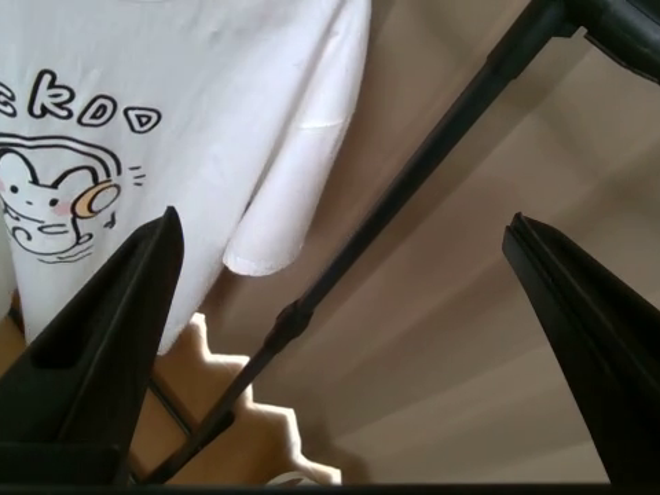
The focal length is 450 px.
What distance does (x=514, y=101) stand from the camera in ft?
1.637

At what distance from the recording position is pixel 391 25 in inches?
21.79

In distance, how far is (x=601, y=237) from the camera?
536mm

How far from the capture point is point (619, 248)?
0.531 meters

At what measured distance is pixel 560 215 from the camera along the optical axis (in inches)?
21.48

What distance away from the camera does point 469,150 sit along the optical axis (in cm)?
55.8
